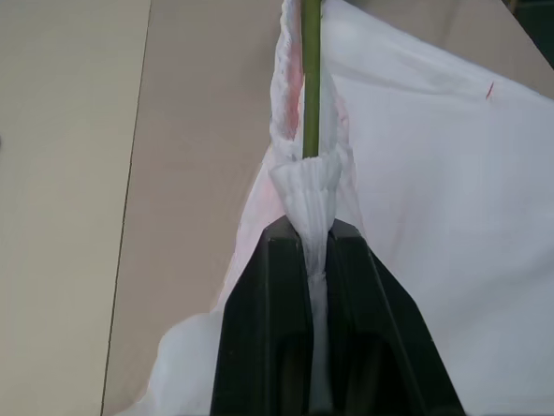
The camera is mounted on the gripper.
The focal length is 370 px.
Compute the depth of the gathered waistband at (312, 185) in camera coordinates.
[a] 8.0cm
[b] 3.8cm
[c] 16.5cm
a
Depth reading at pixel (447, 158)?
[a] 11.5cm
[b] 17.3cm
[c] 7.6cm
[d] 26.0cm
d
Please report the distance between the lens and pixel (432, 97).
[a] 28.1cm
[b] 16.3cm
a
Find the depth of pixel (212, 120).
[a] 50.9cm
[b] 22.6cm
[c] 33.9cm
[d] 76.5cm
c
How far off is pixel (290, 201) from whoever took this picture?
[a] 8.0cm
[b] 17.4cm
a
distance from camera to pixel (216, 225)?
[a] 9.8cm
[b] 5.8cm
[c] 28.2cm
[d] 16.6cm
c
How far back from the lens is pixel (209, 37)?
[a] 74.9cm
[b] 40.8cm
b
I'd like the distance from the camera to pixel (341, 241).
[a] 15.4cm
[b] 7.3cm
b
